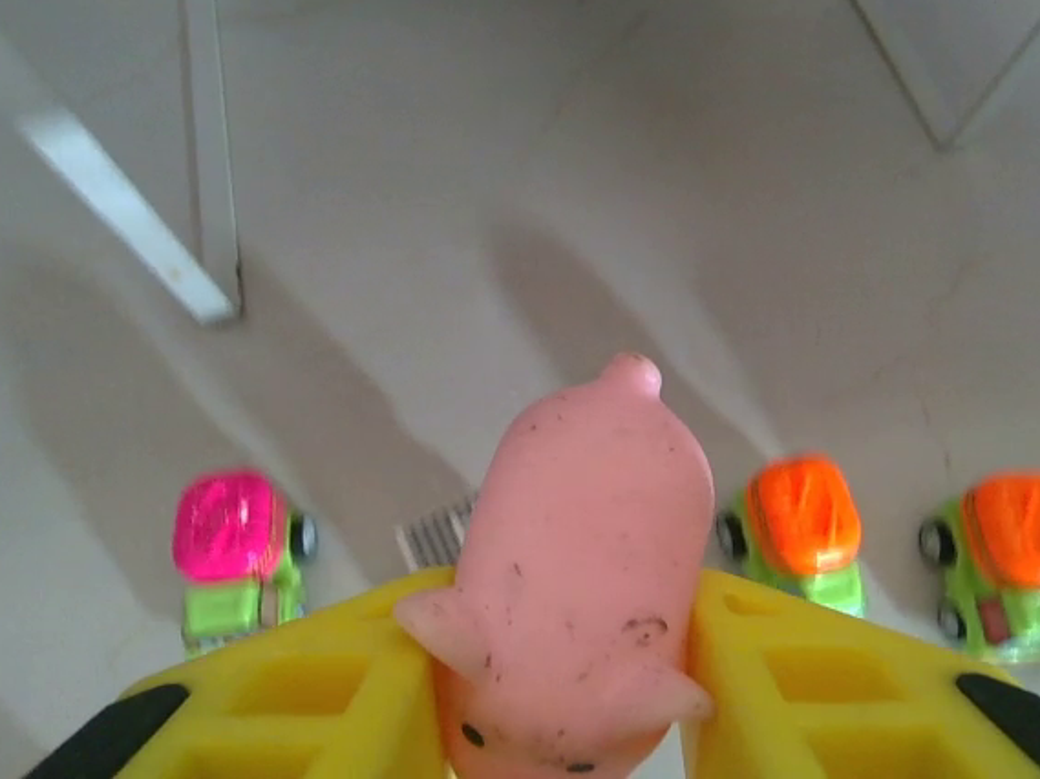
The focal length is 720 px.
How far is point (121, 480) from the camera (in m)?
0.22
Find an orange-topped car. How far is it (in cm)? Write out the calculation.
Location: (1009, 549)
Opposite edges: (985, 479), (1032, 659)
Size in pixels = sqrt((1032 - 985)**2 + (659 - 479)**2) = 186 px
True size ~ 4.9 cm
Depth = focal length * true size / size in pixels = 720 * 4.9 / 186 = 19.0 cm
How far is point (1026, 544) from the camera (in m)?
0.19
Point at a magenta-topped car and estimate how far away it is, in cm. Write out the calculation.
Location: (242, 542)
Opposite edges: (179, 567), (313, 552)
Size in pixels = sqrt((313 - 179)**2 + (567 - 552)**2) = 135 px
True size ~ 3.6 cm
Depth = focal length * true size / size in pixels = 720 * 3.6 / 135 = 19.2 cm
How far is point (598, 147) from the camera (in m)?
0.28
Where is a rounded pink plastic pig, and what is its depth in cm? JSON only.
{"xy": [554, 637], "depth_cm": 7.0}
